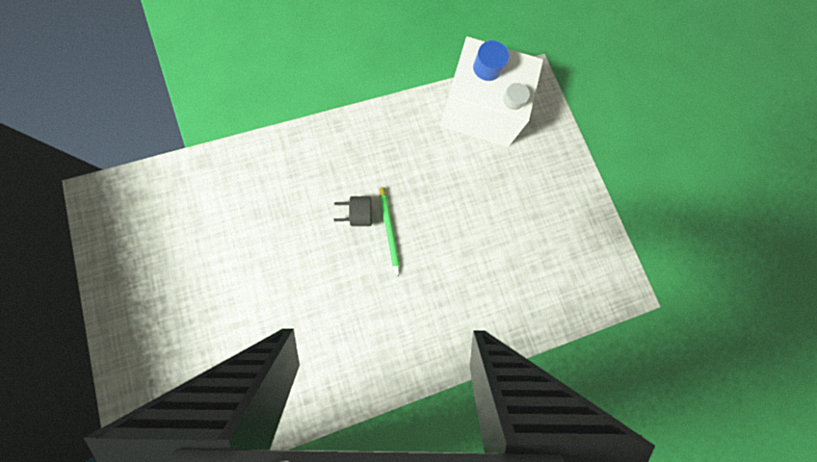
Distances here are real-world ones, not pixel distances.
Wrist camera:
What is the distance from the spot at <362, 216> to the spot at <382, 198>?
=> about 38 millimeters
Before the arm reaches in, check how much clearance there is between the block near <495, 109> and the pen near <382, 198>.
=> about 109 millimeters
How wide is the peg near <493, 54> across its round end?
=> about 34 millimeters
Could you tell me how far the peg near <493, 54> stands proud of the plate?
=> about 21 millimeters
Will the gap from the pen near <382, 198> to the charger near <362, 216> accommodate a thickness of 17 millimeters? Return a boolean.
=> false
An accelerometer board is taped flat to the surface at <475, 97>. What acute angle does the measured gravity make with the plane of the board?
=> about 89 deg
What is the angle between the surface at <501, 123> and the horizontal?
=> about 90 deg
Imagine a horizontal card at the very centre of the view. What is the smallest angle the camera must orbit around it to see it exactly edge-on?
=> about 78 deg
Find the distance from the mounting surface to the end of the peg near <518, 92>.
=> about 13 millimeters
